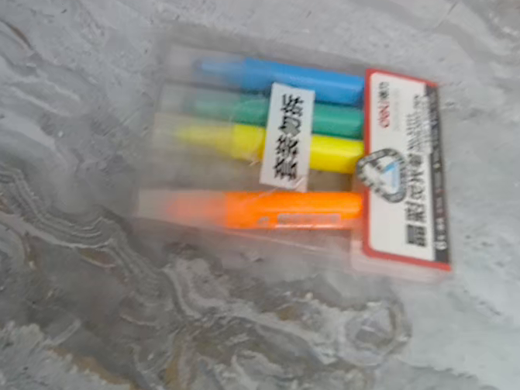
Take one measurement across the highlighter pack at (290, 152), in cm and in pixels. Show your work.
Physical span: about 13.6 cm
Endpoints: (153, 122), (445, 187)
Span in the image = sqrt((445 - 153)^2 + (187 - 122)^2) = 299 px
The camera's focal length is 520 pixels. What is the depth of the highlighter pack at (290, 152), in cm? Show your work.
Depth = focal length * physical span / span in the image = 520 * 13.6 / 299 = 23.7 cm
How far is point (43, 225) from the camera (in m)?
0.22
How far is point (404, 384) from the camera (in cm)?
20.9
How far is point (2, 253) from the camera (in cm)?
20.9
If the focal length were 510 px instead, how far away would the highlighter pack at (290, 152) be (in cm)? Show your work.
Depth = focal length * physical span / span in the image = 510 * 13.6 / 299 = 23.2 cm
